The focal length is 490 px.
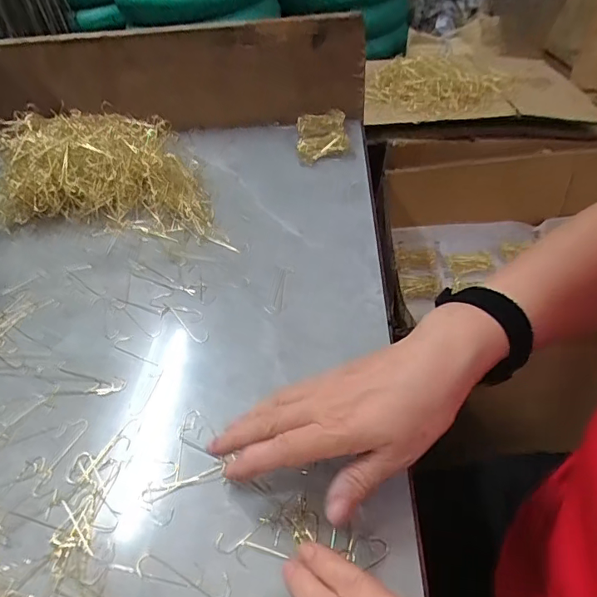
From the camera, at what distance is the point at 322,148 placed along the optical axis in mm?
679

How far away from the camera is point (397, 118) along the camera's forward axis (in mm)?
925

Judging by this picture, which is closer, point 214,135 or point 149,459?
point 149,459

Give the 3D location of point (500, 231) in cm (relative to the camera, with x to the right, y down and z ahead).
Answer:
(35.1, -11.7, 84.7)

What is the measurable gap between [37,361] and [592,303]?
0.461m

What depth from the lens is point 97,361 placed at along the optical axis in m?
0.438

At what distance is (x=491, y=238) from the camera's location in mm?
857

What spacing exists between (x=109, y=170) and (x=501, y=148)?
0.692 m

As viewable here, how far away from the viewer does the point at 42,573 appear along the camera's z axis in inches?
12.23

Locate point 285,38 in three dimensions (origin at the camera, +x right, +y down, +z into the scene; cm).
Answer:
(-1.7, -34.9, 65.2)

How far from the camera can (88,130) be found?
614 mm

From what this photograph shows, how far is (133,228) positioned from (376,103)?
1.848 feet

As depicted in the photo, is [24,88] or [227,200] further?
[24,88]

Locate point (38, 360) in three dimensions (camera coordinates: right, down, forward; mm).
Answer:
(-235, 56, 443)

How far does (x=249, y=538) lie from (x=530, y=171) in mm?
702

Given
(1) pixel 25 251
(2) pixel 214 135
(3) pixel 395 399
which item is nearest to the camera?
(3) pixel 395 399

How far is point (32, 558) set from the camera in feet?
1.044

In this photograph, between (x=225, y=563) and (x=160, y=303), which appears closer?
(x=225, y=563)

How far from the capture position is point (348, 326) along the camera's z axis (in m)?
0.441

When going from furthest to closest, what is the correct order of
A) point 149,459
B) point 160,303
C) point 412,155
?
point 412,155 → point 160,303 → point 149,459

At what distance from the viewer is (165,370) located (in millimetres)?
421

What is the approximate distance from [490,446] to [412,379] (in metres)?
0.467

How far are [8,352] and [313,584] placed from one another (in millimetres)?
353
